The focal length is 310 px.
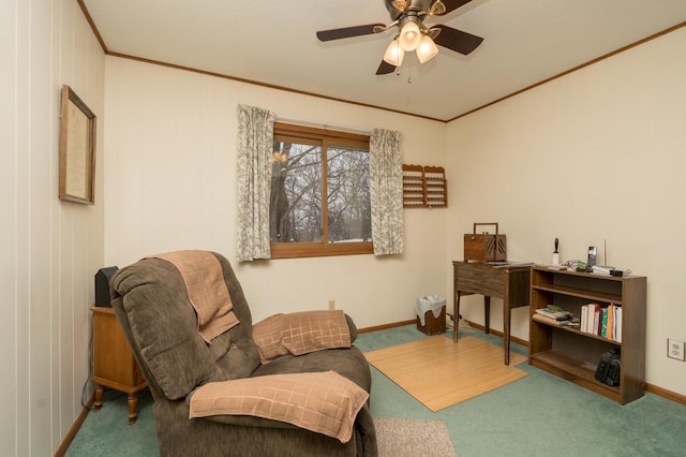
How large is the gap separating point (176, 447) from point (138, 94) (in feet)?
8.13

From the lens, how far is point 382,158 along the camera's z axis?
3367 millimetres

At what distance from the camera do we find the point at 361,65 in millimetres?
2596

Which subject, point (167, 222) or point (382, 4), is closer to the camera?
point (382, 4)

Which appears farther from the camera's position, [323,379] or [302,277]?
[302,277]

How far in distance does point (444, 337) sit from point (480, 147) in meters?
2.12

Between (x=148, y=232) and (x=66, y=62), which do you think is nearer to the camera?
(x=66, y=62)

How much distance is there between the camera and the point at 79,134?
6.03 feet

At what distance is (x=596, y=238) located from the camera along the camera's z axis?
2.50m

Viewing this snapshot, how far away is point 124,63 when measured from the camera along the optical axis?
2408mm

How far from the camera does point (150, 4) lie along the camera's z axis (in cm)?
188

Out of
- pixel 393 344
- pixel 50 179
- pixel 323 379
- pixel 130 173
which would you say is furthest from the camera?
pixel 393 344

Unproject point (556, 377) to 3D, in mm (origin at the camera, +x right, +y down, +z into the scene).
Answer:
(1647, 1144, 2393)

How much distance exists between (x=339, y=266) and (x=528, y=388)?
6.15ft

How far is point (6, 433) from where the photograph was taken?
113 centimetres

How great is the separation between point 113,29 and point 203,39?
57cm

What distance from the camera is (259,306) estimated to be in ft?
9.43

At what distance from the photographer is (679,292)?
207cm

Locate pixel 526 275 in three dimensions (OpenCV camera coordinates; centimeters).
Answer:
(160, 41, 270)

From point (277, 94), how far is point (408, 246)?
215cm

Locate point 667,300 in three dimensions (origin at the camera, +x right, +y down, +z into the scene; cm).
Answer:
(221, 49, 212)

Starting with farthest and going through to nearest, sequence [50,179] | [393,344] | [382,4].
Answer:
[393,344] > [382,4] > [50,179]

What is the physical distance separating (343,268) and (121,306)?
2276 mm
